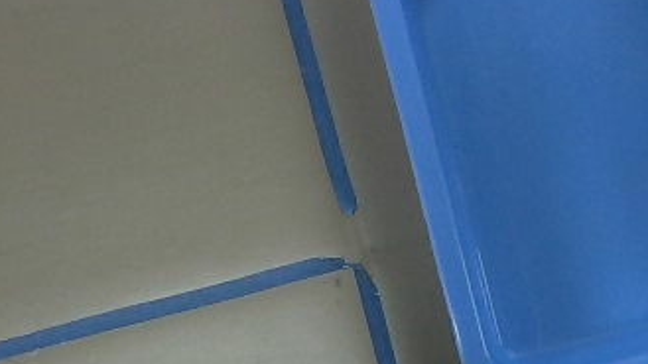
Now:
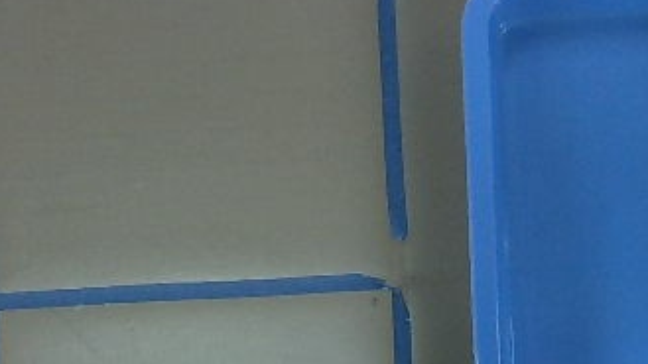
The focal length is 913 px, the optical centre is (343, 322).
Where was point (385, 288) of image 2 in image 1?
[345, 266]
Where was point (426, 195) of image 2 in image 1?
[367, 161]
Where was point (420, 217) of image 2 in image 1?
[365, 185]
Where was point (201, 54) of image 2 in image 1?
[102, 62]
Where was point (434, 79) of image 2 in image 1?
[349, 37]
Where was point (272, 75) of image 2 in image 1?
[180, 69]
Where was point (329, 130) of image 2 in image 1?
[252, 114]
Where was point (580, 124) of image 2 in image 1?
[511, 52]
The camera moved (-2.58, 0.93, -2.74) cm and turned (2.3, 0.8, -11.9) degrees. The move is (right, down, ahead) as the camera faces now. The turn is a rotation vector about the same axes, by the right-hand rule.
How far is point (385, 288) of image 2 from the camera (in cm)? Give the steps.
In image 1: (345, 266)
Lens distortion: small
Without the rotation = (345, 266) rotated by (-2.3, -0.8, 11.9) degrees = (340, 303)
Shift in x = 340 − 385 = -45 px
Pixels from centre = 340 − 343 = -3 px
Depth = (focal length × move right − pixels from centre × move ahead) ÷ shift = (913 × (-2.58) − (-3) × (-2.74)) ÷ (-45) = (-2355.54 − 8.22) ÷ (-45) = -2363.76 ÷ (-45) = 52.5 cm
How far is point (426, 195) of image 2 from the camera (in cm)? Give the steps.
In image 1: (367, 161)
Lens distortion: small
Without the rotation = (367, 161) rotated by (-2.3, -0.8, 11.9) degrees = (383, 205)
Shift in x = 383 − 426 = -43 px
Pixels from centre = 383 − 343 = 40 px
Depth = (focal length × move right − pixels from centre × move ahead) ÷ shift = (913 × (-2.58) − 40 × (-2.74)) ÷ (-43) = (-2355.54 − (-109.6)) ÷ (-43) = -2245.94 ÷ (-43) = 52.2 cm
